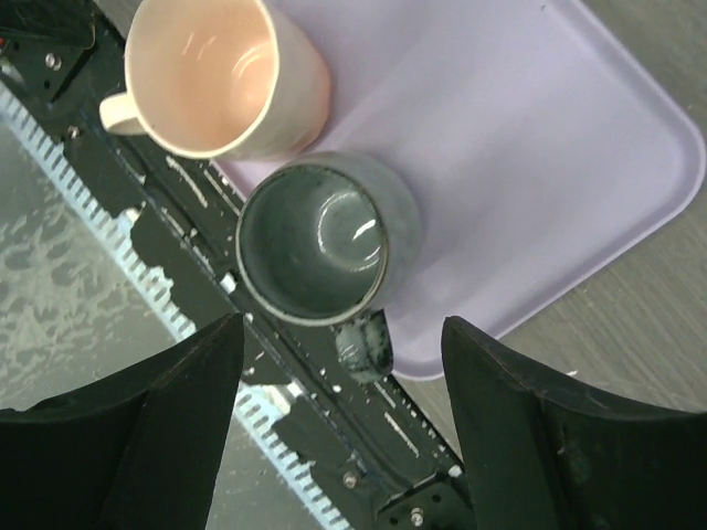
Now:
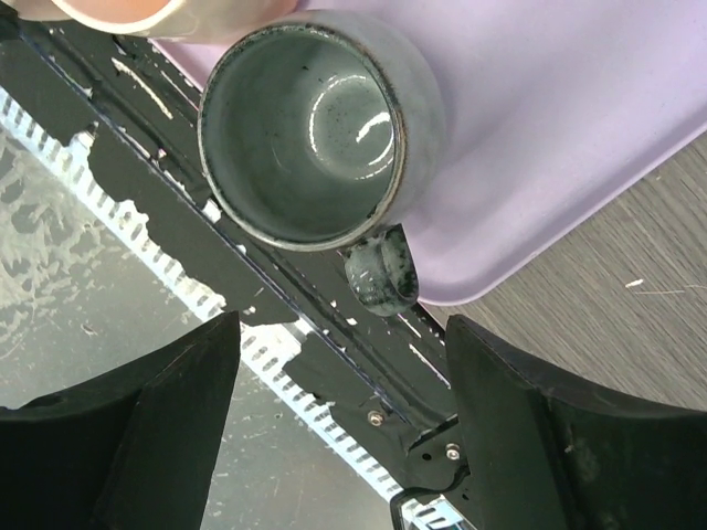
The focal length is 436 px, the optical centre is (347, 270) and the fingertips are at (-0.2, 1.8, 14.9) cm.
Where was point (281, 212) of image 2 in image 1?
[289, 292]
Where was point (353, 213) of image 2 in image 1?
[346, 298]
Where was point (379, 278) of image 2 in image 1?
[362, 351]
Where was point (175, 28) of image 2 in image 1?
[230, 156]
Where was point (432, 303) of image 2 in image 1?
[406, 377]
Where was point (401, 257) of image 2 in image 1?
[381, 336]
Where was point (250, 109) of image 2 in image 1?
[275, 211]
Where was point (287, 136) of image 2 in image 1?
[300, 232]
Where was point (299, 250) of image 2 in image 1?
[301, 324]
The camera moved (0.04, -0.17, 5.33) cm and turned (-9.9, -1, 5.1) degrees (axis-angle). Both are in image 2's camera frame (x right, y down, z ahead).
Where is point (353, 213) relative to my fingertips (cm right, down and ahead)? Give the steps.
In image 1: (346, 298)
Lens distortion: small
With the camera's turn undone = (346, 298) rotated by (9.9, 1, -5.1) degrees = (353, 222)
Shift in y = 222 - 213 = 9 px, too small to triangulate
Depth ≈ 19.8 cm
Right of the camera = (x - centre x) × depth / focal length = (353 - 347) × 19.8 / 436 = 0.3 cm
Down from the camera = (y - centre y) × depth / focal length = (213 - 270) × 19.8 / 436 = -2.6 cm
From the fingertips = (right, down, depth) - fingertips = (0.3, -2.6, 19.8) - (-0.2, 1.8, 14.9) = (0.5, -4.4, 4.9) cm
Would the fingertips close on that exact spot? no
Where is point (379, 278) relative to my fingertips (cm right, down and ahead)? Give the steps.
In image 1: (362, 351)
Lens distortion: small
With the camera's turn undone = (362, 351) rotated by (9.9, 1, -5.1) degrees = (373, 273)
Shift in x = 373 - 379 = -6 px, too small to triangulate
Depth ≈ 17.3 cm
Right of the camera = (x - centre x) × depth / focal length = (379 - 347) × 17.3 / 436 = 1.3 cm
Down from the camera = (y - centre y) × depth / focal length = (278 - 270) × 17.3 / 436 = 0.3 cm
From the fingertips = (right, down, depth) - fingertips = (1.3, 0.3, 17.3) - (-0.2, 1.8, 14.9) = (1.5, -1.5, 2.4) cm
Would the fingertips close on that exact spot? no
